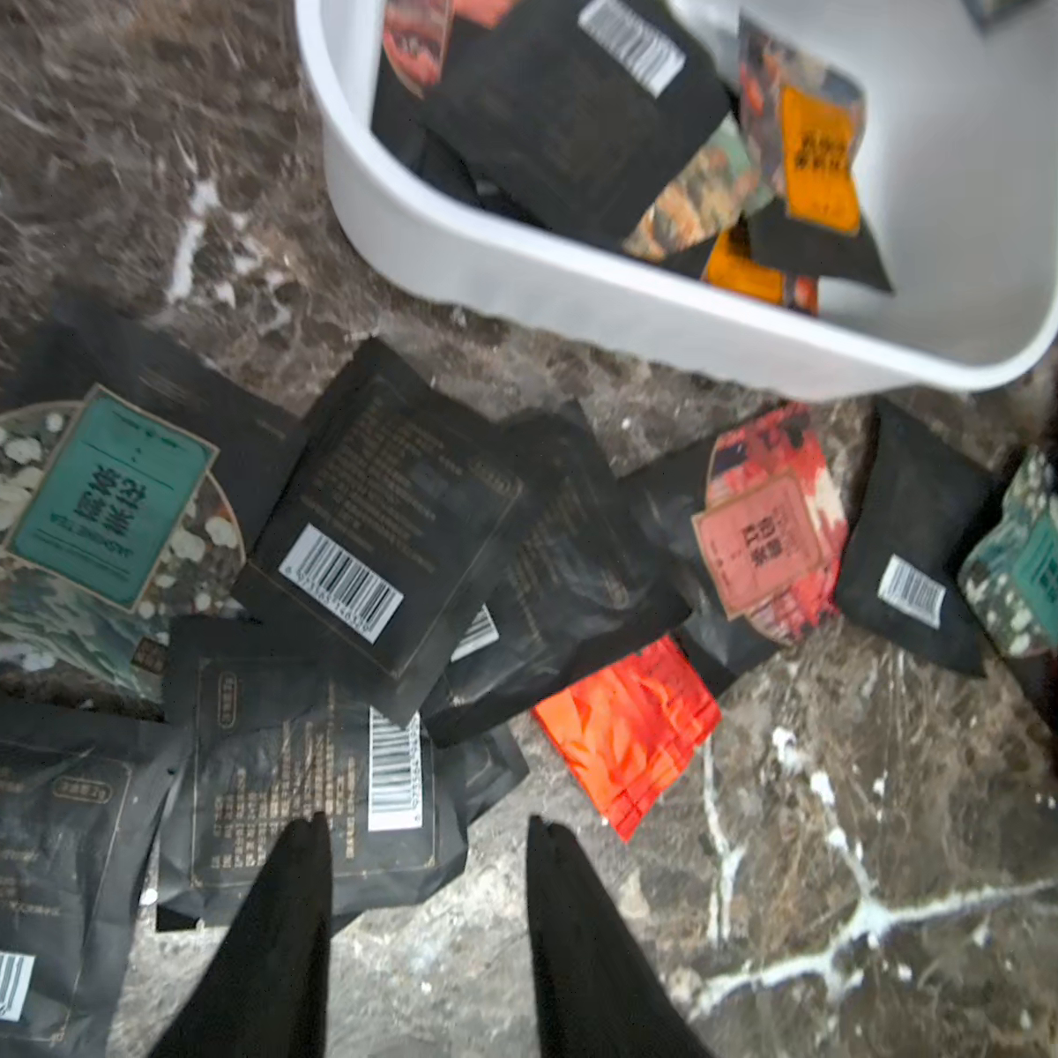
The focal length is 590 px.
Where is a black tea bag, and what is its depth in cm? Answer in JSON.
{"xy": [930, 497], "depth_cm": 24.4}
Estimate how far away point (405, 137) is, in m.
0.191
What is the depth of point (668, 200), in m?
0.195
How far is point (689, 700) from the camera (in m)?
0.202
